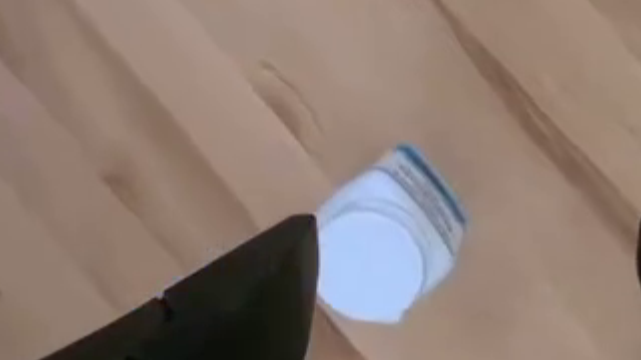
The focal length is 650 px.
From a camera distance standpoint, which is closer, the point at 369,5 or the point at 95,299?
the point at 369,5

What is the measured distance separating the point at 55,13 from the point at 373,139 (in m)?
0.167

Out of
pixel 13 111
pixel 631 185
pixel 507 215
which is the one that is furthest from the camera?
pixel 13 111

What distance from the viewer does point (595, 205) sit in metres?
0.271

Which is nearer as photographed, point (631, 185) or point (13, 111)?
point (631, 185)

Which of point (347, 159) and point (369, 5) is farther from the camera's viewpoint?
point (347, 159)

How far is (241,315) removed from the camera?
2.99 inches

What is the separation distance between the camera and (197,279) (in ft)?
0.278

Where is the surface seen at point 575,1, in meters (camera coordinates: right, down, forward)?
(0.106, -0.074, 0.254)

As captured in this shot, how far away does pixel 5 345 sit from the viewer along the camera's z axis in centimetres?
38.7

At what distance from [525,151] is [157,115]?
6.88 inches

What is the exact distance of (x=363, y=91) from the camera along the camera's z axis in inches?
11.46

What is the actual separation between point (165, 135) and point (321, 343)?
0.413 feet

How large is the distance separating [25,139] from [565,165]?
266 millimetres

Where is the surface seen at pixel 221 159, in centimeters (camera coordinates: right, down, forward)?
(-4.5, -1.1, 32.1)

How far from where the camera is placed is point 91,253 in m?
0.356

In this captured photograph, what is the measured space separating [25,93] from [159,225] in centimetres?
9.4

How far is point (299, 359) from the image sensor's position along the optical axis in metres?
0.099

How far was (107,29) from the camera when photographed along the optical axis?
0.323m

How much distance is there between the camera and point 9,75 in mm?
346

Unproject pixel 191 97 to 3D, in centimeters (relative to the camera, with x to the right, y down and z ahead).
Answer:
(-5.9, -4.0, 31.8)

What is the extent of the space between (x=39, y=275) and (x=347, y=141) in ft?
0.603

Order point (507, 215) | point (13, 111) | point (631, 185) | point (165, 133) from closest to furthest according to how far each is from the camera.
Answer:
point (631, 185)
point (507, 215)
point (165, 133)
point (13, 111)
